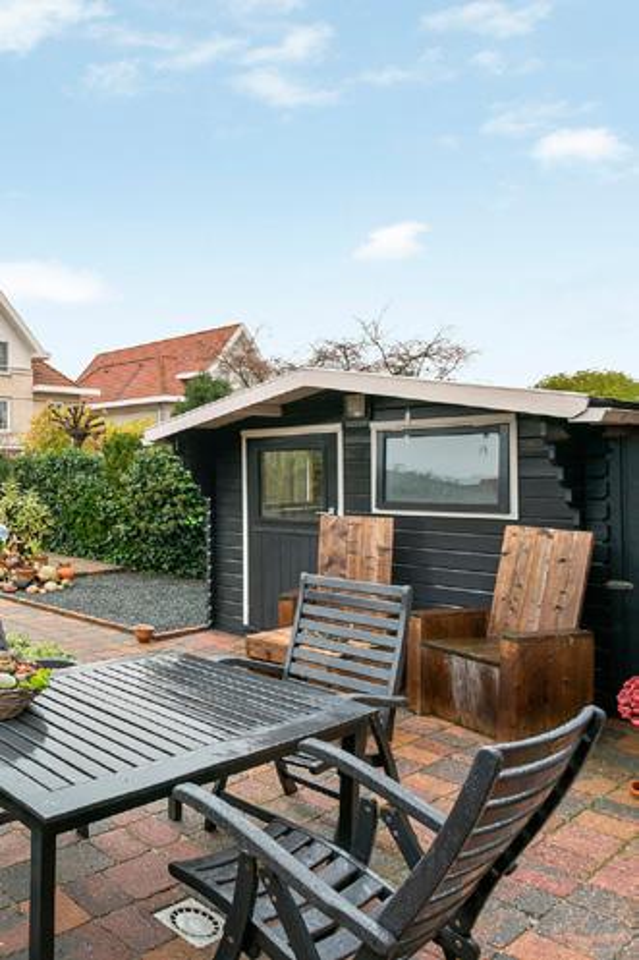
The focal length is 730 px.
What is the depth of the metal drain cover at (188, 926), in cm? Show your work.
Opposite edges: (166, 906), (217, 942)
Real size ≈ 18.9 cm
Size in pixels = √((217 - 166)² + (942 - 906)²) = 62 px
Distance from the camera = focal length × real size / size in pixels = 730 × 18.9 / 62 = 222.5 cm
